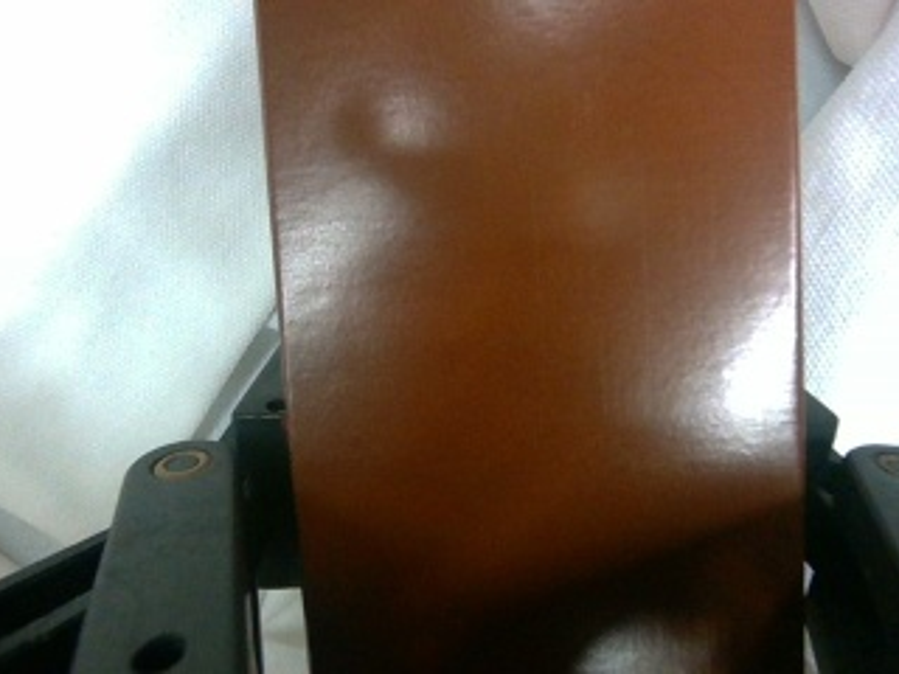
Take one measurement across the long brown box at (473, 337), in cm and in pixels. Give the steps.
Real span ~ 5.7 cm
Endpoints: (285, 337), (796, 337)
Span in the image = 796 - 285 = 511 px
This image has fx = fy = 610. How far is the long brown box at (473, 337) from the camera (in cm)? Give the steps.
Distance from the camera = focal length * real span / span in the image = 610 * 5.7 / 511 = 6.8 cm
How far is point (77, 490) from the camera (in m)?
0.134
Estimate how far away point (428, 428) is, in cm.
6.9
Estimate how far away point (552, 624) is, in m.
0.069
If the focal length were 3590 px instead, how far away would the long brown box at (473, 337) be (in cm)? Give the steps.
Distance from the camera = focal length * real span / span in the image = 3590 * 5.7 / 511 = 40.0 cm
